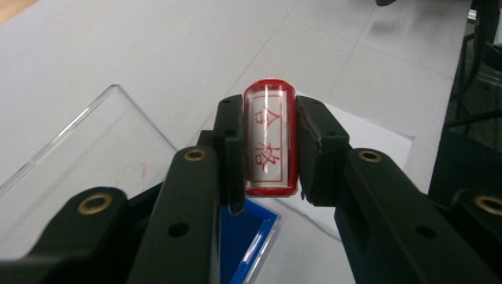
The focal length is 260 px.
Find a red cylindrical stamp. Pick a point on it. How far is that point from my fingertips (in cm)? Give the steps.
Where the fingertips would meet: pixel (262, 130), depth ≈ 10.8 cm
Red cylindrical stamp: pixel (270, 162), depth ≈ 10.3 cm
Forward = object depth − fingertip depth = 10.3 − 10.8 = -0.5 cm
Right of the fingertips ≈ 0.3 cm
Down from the fingertips ≈ 1.3 cm
Distance = √(forward² + right² + down²) = √((-0.5)² + 0.3² + 1.3²) = 1.4 cm
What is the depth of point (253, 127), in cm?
10.5
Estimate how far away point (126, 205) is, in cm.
6.3
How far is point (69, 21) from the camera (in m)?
0.32
